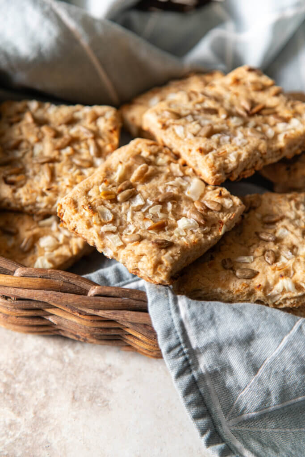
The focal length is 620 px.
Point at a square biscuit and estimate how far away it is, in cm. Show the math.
Location: (148, 211)
Endpoints: (62, 198), (233, 225)
Span in the image = √((233 - 62)² + (225 - 198)²) = 173 px
Physical span ≈ 7.6 cm
Distance from the camera = focal length · physical span / span in the image = 620 · 7.6 / 173 = 27.2 cm
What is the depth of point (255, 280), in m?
0.268
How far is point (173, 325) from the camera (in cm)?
25.6
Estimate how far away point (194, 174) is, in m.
0.288
